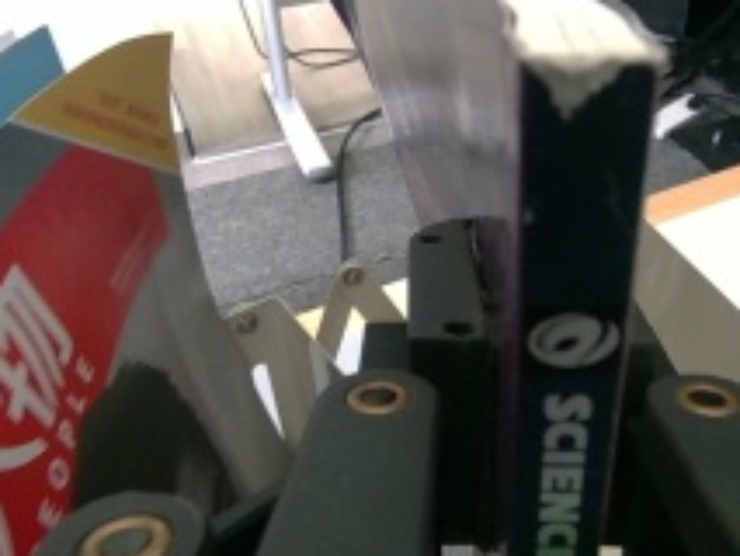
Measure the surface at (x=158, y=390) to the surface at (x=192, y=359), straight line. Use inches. roughly 1.1 inches
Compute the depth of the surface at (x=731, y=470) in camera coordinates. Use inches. roughly 2.5 inches
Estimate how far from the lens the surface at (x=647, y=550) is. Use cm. roughly 7.5 centimeters
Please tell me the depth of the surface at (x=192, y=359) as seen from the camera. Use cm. roughly 25.5 centimeters
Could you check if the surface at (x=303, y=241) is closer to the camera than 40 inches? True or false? false
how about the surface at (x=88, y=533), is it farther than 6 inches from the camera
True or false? false
